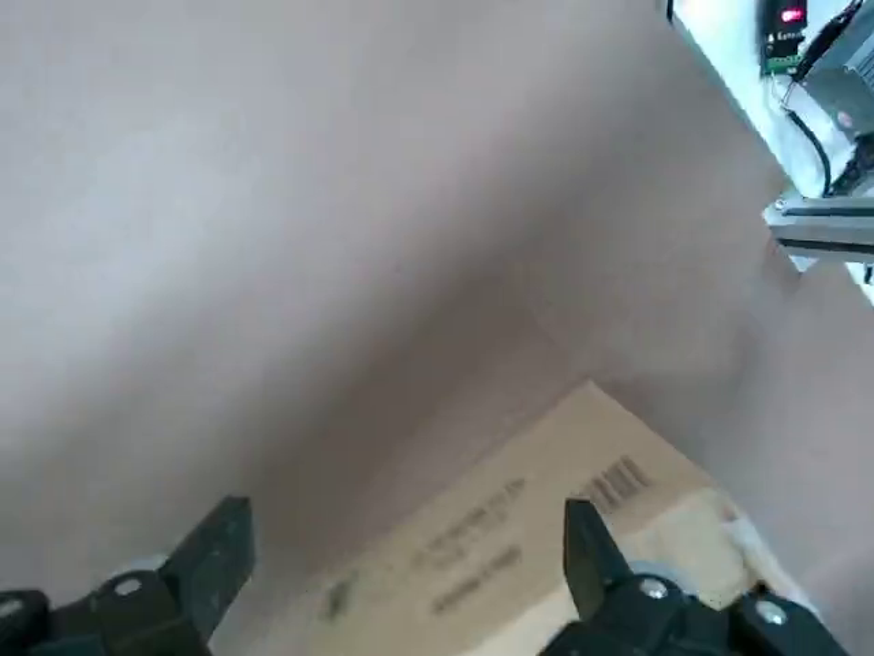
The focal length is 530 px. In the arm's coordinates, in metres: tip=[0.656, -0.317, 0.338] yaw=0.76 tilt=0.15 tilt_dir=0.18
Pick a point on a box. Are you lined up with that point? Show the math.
Box: pixel (466, 580)
Where the gripper would land: (390, 315)
Offset right in the image ≈ 0.050 m
Offset up in the image ≈ -0.181 m
Image right, in the arm's axes = (cos(yaw), sin(yaw)) = (cos(0.76), sin(0.76)) = (0.725, 0.689)
Image up, in the arm's axes = (-sin(yaw), cos(yaw)) = (-0.689, 0.725)
Move = offset right × image right + offset up × image up = 0.050 × (0.725, 0.689) + (-0.181) × (-0.689, 0.725) = (0.161, -0.097) m
Target = tip + move = (0.656, -0.317) + (0.161, -0.097) = (0.817, -0.414) m
Length of the move = √(0.161² + (-0.097)²) = 0.188 m
Lined up (within 0.02 m)? 0.188 ≥ 0.02, so no
